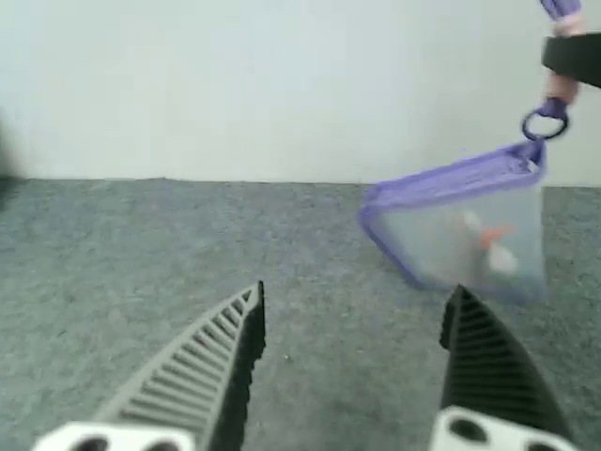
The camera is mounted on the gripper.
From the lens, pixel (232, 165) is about 55.5 cm away.
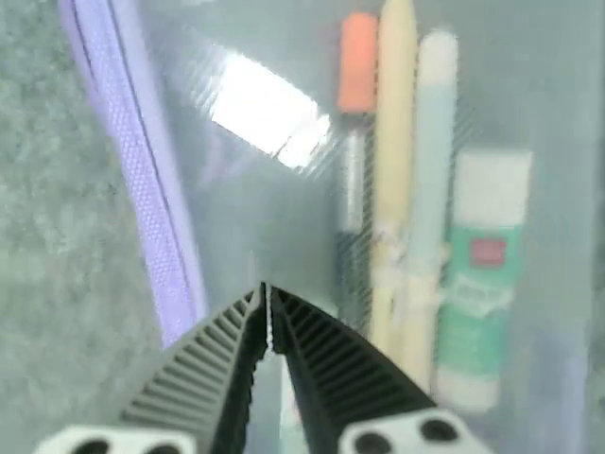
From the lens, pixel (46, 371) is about 13.3 cm away.
